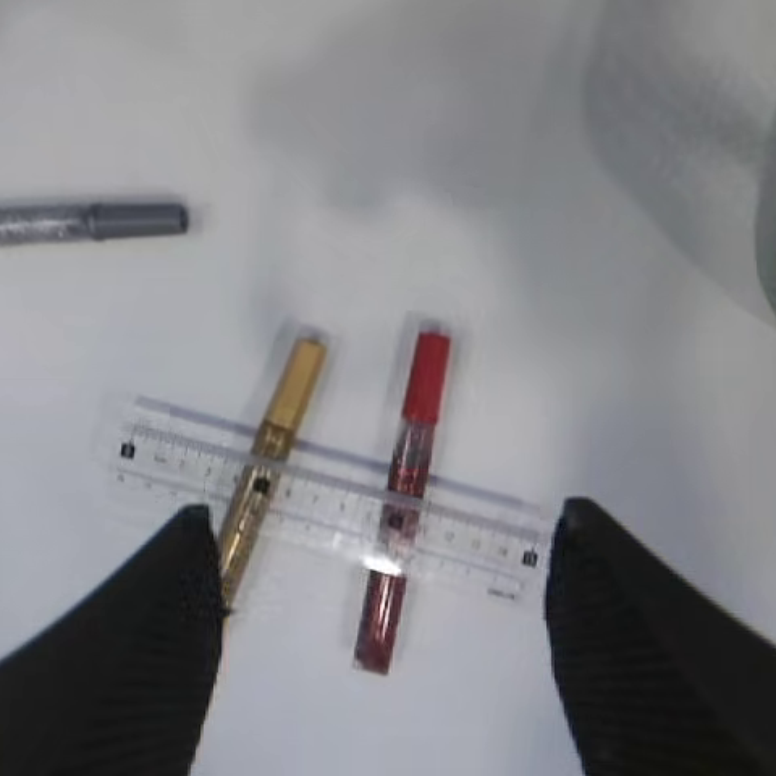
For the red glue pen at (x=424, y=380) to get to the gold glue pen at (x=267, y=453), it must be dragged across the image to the left.
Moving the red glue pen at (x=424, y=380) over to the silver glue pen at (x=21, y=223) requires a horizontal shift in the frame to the left.
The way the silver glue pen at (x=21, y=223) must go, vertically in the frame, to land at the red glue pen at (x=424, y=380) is down.
